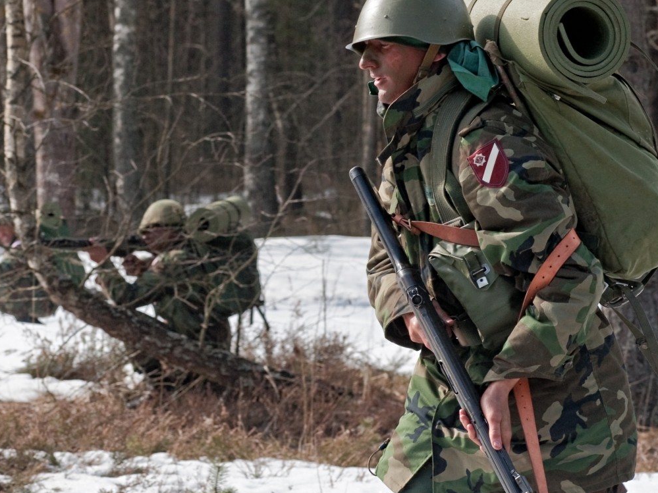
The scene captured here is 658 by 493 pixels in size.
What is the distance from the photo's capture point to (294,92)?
1969 inches

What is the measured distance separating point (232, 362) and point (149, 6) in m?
30.1

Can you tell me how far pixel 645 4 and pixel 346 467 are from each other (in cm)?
353

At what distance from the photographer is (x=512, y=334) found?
4.88 metres

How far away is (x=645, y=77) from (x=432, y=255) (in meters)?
9.59

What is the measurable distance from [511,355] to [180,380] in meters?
9.34

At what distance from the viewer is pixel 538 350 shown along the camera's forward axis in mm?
4838

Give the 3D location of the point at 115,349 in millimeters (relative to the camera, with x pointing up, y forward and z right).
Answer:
(-632, 14803, -1304)

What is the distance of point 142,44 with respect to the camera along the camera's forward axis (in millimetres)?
48441

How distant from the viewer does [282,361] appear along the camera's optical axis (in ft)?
49.6

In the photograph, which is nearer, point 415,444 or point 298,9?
point 415,444

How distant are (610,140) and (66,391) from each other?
979 centimetres

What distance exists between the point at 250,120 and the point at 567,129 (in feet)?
85.3

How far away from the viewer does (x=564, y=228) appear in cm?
486

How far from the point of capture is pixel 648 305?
14689 millimetres

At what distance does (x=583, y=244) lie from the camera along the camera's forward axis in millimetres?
5056

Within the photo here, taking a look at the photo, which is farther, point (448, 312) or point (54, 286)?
point (54, 286)

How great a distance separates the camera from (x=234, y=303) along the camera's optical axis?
14314 millimetres

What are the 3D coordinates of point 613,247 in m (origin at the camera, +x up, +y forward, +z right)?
(0.00, 5.04, 0.58)

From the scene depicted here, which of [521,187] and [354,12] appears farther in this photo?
[354,12]

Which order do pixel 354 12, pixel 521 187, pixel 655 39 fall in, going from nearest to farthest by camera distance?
pixel 521 187
pixel 655 39
pixel 354 12

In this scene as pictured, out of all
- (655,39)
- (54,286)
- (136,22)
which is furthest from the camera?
(655,39)

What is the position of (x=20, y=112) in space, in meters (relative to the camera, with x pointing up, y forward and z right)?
(0.72, 13.01, -1.66)
